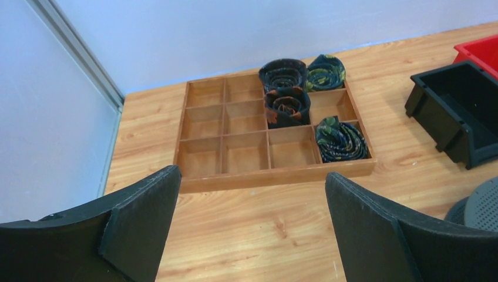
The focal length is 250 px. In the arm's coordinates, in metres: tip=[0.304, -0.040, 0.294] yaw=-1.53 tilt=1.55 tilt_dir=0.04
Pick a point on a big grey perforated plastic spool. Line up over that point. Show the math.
Big grey perforated plastic spool: pixel (481, 207)
Where the gripper would land: (281, 276)
Gap right in the image: about 0.268 m
Gap up in the image: about 0.065 m
Image right, in the arm's axes = (cos(yaw), sin(yaw)) = (cos(-1.53), sin(-1.53)) = (0.041, -0.999)
Image up, in the arm's axes = (-sin(yaw), cos(yaw)) = (0.999, 0.041)
Move = gap right * image right + gap up * image up = 0.268 * (0.041, -0.999) + 0.065 * (0.999, 0.041) = (0.076, -0.265) m
Goal = tip + move = (0.304, -0.040) + (0.076, -0.265) = (0.380, -0.305) m
Length of the move = sqrt(0.076^2 + (-0.265)^2) = 0.276 m
Lined up before moving (within 0.02 m)? 0.276 >= 0.02, so no
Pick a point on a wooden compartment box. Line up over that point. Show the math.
Wooden compartment box: pixel (234, 155)
Where the gripper would land: (281, 276)
Gap right in the image: about -0.081 m
Gap up in the image: about 0.215 m
Image right, in the arm's axes = (cos(yaw), sin(yaw)) = (cos(-1.53), sin(-1.53)) = (0.041, -0.999)
Image up, in the arm's axes = (-sin(yaw), cos(yaw)) = (0.999, 0.041)
Move = gap right * image right + gap up * image up = -0.081 * (0.041, -0.999) + 0.215 * (0.999, 0.041) = (0.211, 0.090) m
Goal = tip + move = (0.304, -0.040) + (0.211, 0.090) = (0.515, 0.050) m
Length of the move = sqrt(0.211^2 + 0.090^2) = 0.229 m
Lined up before moving (within 0.02 m)? 0.229 >= 0.02, so no
